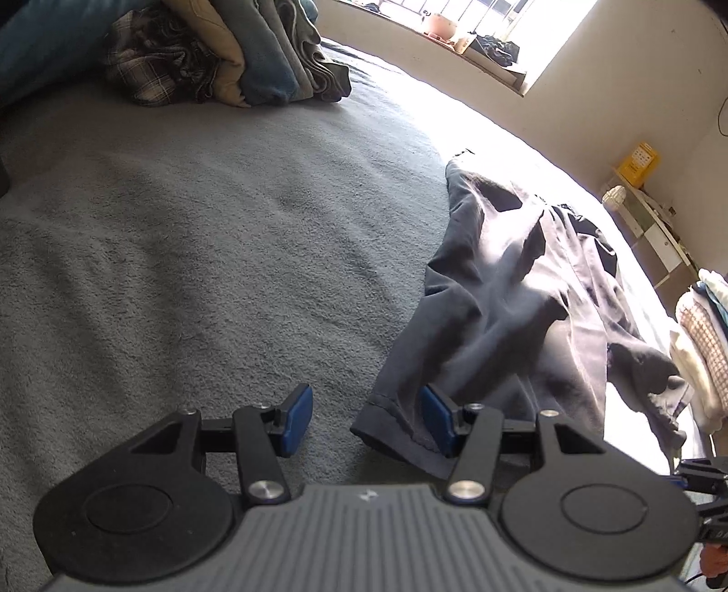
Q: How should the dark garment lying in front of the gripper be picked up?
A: Pinch an edge and lift gently
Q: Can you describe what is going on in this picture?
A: A black gripper with blue-tipped fingers is positioned over a dark garment spread on a grey fabric surface, with folded textiles and a bright window in the background.
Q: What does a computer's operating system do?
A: It manages the hardware and lets other programs run.
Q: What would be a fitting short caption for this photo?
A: Gripper over a rumpled garment
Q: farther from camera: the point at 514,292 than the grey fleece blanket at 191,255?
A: Yes.
